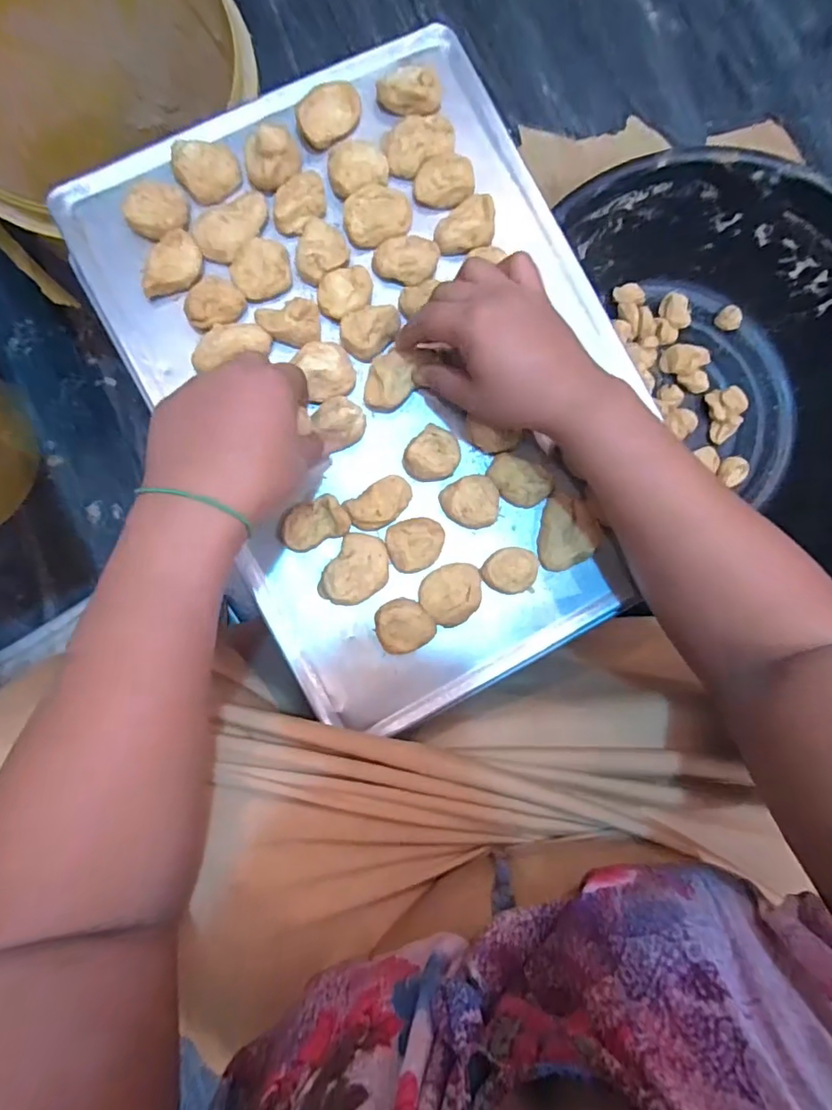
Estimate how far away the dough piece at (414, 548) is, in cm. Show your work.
Edges: (384, 543), (444, 543)
Physical size ≈ 4.2 cm
Apparent size = 444 − 384 = 60 px
Focal length ≈ 540 px
Depth = focal length × physical size ÷ apparent size = 540 × 4.2 ÷ 60 = 37.8 cm
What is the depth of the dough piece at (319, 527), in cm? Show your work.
Edges: (280, 537), (345, 510)
Physical size ≈ 4.9 cm
Apparent size = √((345 − 280)² + (537 − 510)²) = 70 px
Depth = focal length × physical size ÷ apparent size = 540 × 4.9 ÷ 70 = 37.8 cm
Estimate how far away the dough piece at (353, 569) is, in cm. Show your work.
Edges: (352, 533), (352, 605)
Physical size ≈ 5.1 cm
Apparent size = 605 − 533 = 72 px
Depth = focal length × physical size ÷ apparent size = 540 × 5.1 ÷ 72 = 38.2 cm
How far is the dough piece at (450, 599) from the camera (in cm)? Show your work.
Edges: (450, 564), (450, 627)
Physical size ≈ 4.5 cm
Apparent size = 627 − 564 = 63 px
Depth = focal length × physical size ÷ apparent size = 540 × 4.5 ÷ 63 = 38.6 cm
